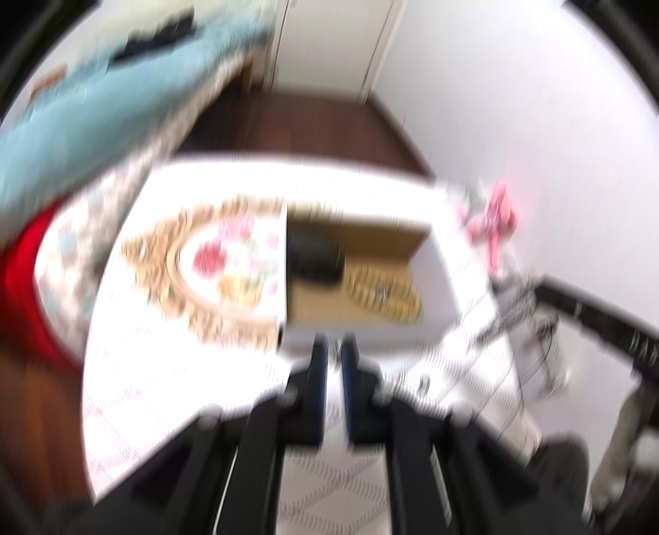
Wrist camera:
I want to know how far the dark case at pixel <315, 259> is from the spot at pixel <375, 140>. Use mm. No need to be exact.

1511

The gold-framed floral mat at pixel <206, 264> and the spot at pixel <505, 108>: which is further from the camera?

spot at pixel <505, 108>

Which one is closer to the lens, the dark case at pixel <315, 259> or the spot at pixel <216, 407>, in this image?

spot at pixel <216, 407>

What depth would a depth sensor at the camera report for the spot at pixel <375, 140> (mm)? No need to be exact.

1447

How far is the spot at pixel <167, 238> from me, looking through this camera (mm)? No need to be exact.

273

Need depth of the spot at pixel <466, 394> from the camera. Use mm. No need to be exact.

259

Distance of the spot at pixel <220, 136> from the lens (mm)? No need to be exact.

1128

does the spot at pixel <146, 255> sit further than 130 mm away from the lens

yes

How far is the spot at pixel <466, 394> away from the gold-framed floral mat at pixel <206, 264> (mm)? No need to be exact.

355

